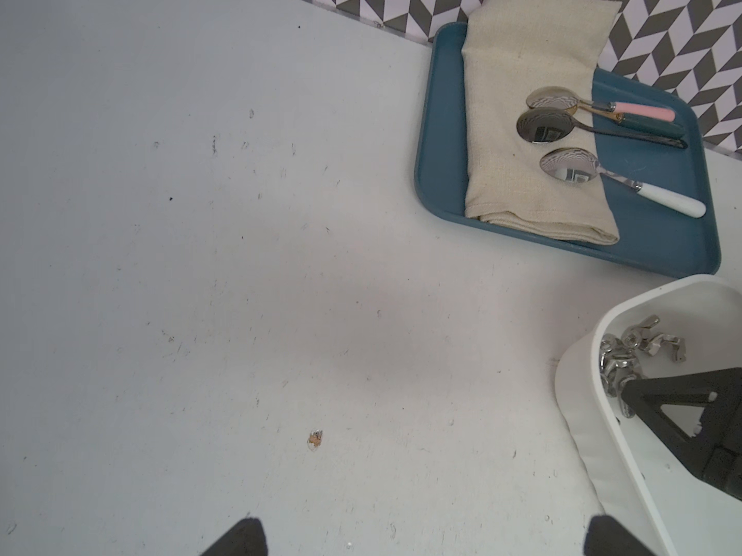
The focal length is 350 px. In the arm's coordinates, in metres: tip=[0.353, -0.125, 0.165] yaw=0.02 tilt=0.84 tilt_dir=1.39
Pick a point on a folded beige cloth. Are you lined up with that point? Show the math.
Folded beige cloth: at (517, 158)
Going straight down, the gripper lands at: (347, 477)
Error right in the image ~ 0.140 m
Error up in the image ~ 0.253 m
Image right, in the arm's axes = (cos(yaw), sin(yaw)) = (cos(0.02), sin(0.02)) = (1.000, 0.020)
Image up, in the arm's axes = (-sin(yaw), cos(yaw)) = (-0.020, 1.000)
Move = error right * image right + error up * image up = 0.140 * (1.000, 0.020) + 0.253 * (-0.020, 1.000) = (0.135, 0.256) m
New position = tip + move = (0.353, -0.125) + (0.135, 0.256) = (0.488, 0.131) m
Distance to move = sqrt(0.135**2 + 0.256**2) = 0.289 m
Lined up (within 0.02 m)? 0.289 >= 0.02, so no
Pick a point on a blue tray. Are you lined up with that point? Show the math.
Blue tray: at (656, 233)
Going straight down, the gripper lands at: (347, 477)
Error right in the image ~ 0.301 m
Error up in the image ~ 0.211 m
Image right, in the arm's axes = (cos(yaw), sin(yaw)) = (cos(0.02), sin(0.02)) = (1.000, 0.020)
Image up, in the arm's axes = (-sin(yaw), cos(yaw)) = (-0.020, 1.000)
Move = error right * image right + error up * image up = 0.301 * (1.000, 0.020) + 0.211 * (-0.020, 1.000) = (0.297, 0.217) m
New position = tip + move = (0.353, -0.125) + (0.297, 0.217) = (0.650, 0.092) m
Distance to move = sqrt(0.297**2 + 0.217**2) = 0.368 m
Lined up (within 0.02 m)? 0.368 >= 0.02, so no
